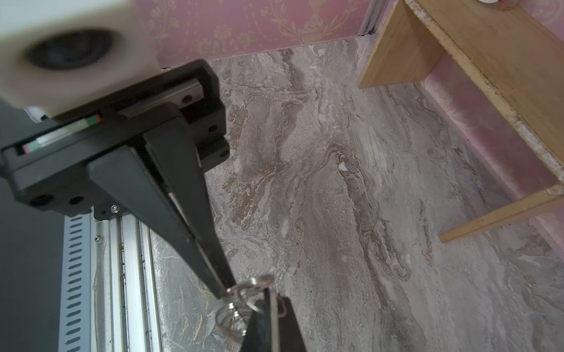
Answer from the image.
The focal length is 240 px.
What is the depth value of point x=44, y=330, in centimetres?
31.7cm
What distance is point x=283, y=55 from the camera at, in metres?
0.655m
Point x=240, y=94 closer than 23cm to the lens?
no
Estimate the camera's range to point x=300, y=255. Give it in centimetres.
41.0cm
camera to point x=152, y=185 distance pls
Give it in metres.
0.102m
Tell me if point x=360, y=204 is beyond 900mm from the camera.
no
